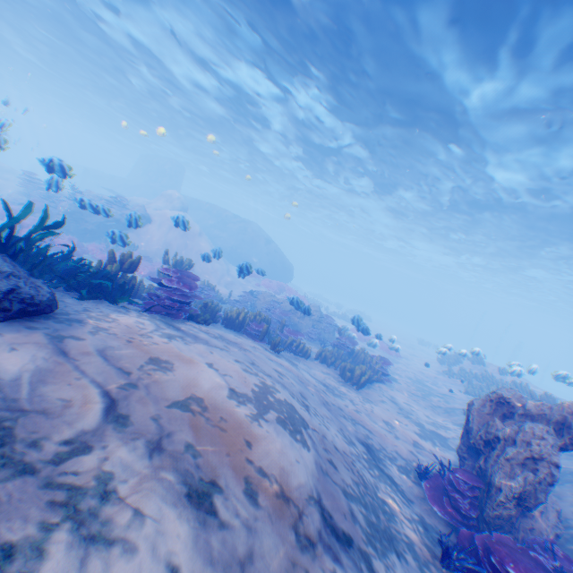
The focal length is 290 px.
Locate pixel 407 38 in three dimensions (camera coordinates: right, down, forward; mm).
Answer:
(4446, -9105, 10500)

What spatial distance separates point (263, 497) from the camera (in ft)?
8.21

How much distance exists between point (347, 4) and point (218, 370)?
42.9 ft

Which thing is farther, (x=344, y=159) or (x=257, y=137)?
(x=257, y=137)

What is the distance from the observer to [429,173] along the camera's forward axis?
19.6 metres

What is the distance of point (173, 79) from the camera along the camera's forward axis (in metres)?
20.6

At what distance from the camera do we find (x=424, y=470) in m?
6.04

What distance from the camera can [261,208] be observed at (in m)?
63.4

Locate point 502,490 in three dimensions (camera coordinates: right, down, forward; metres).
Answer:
(3.74, 3.52, 4.95)

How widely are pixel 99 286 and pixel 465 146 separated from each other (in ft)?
59.0

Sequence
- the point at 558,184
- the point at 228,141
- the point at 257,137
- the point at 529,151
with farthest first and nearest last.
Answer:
the point at 228,141 → the point at 257,137 → the point at 558,184 → the point at 529,151

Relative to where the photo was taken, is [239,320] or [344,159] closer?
[239,320]

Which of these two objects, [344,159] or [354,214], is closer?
[344,159]

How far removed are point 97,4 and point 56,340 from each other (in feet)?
71.0

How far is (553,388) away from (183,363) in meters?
76.0

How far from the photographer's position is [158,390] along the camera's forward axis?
10.2ft

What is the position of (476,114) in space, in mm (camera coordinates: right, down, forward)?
(8493, -7693, 12789)

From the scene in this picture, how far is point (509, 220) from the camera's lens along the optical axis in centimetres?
2192

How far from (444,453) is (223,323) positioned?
8.01 meters

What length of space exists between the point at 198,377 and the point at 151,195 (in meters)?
40.0

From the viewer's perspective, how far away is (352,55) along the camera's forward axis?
484 inches

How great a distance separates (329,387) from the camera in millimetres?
9414

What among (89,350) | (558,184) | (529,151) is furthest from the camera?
(558,184)
